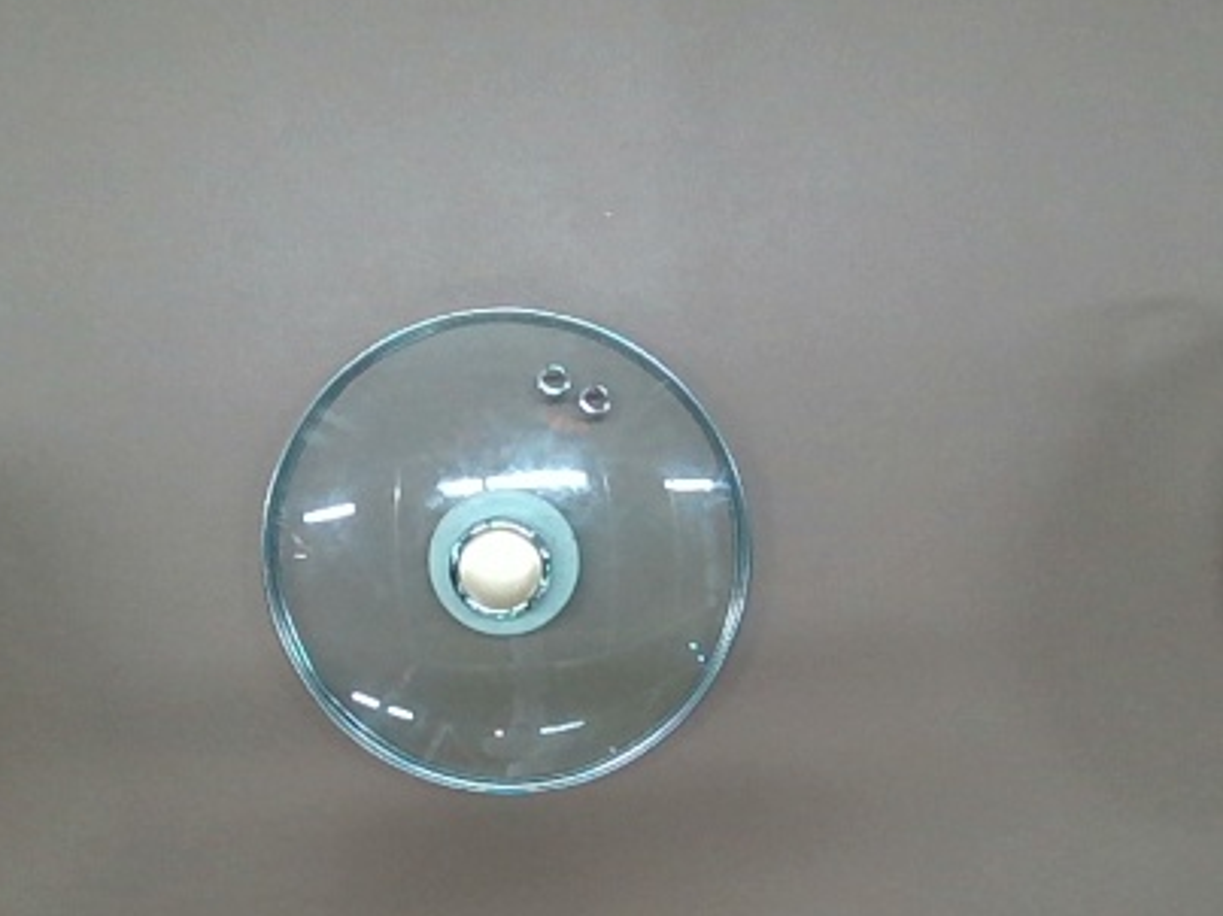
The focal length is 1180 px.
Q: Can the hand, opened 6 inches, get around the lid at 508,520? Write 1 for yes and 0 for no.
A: 0
